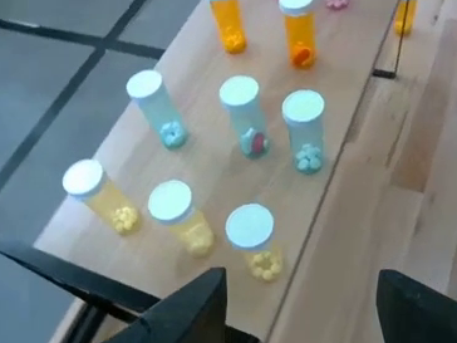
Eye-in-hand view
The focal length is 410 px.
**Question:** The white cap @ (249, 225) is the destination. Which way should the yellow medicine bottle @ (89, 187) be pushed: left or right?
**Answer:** right

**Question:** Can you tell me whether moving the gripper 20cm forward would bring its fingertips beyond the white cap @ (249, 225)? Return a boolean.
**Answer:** true

